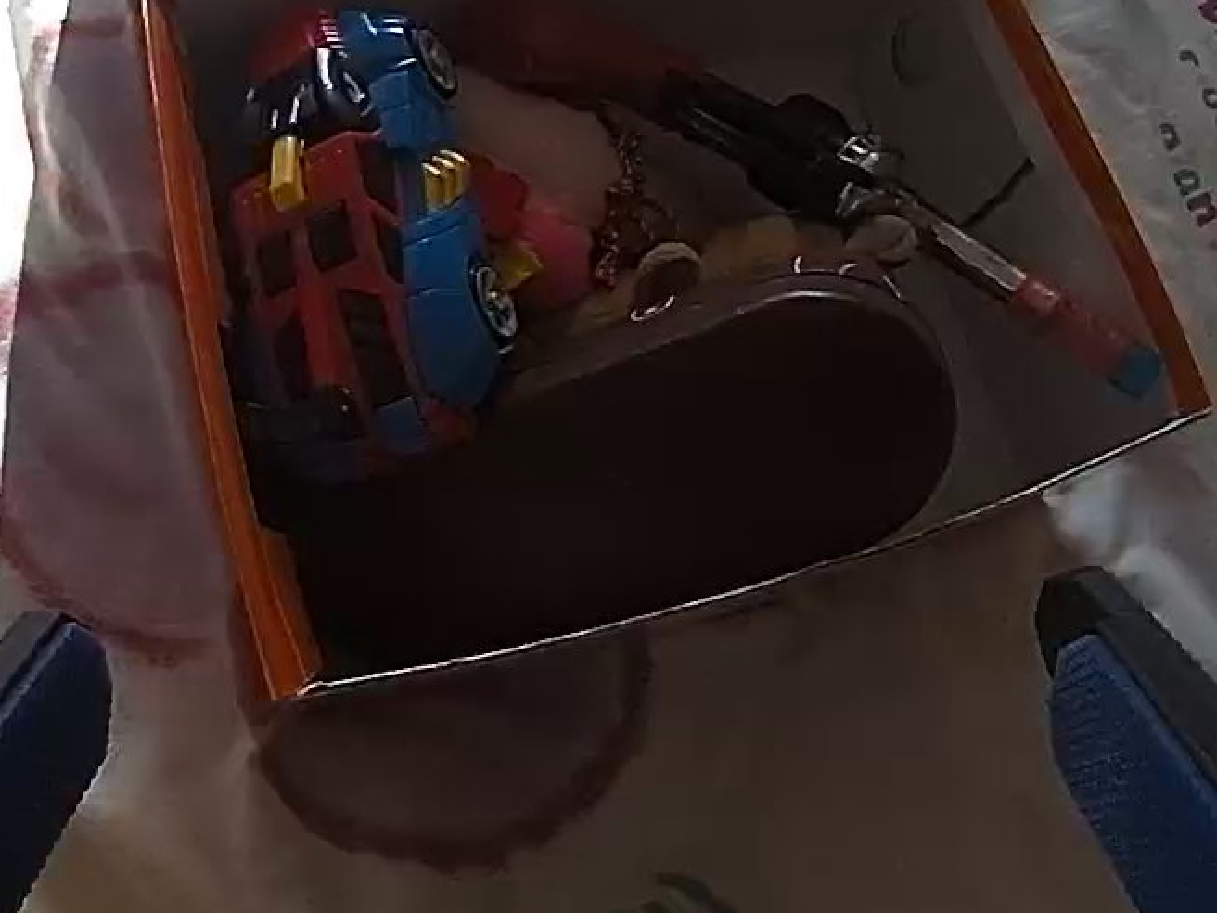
Would tapping the red-and-blue toy car from the left move it closer to the middle of the image?
Answer:
yes
If the red-and-blue toy car slid sideways at a constant speed, which way, left or right, would get it out of the photo later?
Answer:
right
